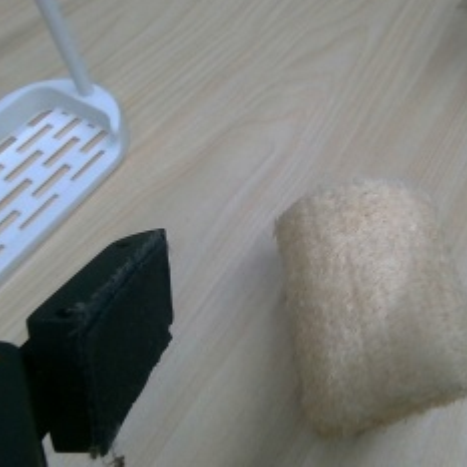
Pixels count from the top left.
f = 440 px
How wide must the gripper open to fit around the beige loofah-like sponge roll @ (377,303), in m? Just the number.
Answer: 0.055
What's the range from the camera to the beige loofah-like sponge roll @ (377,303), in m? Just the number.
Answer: 0.127
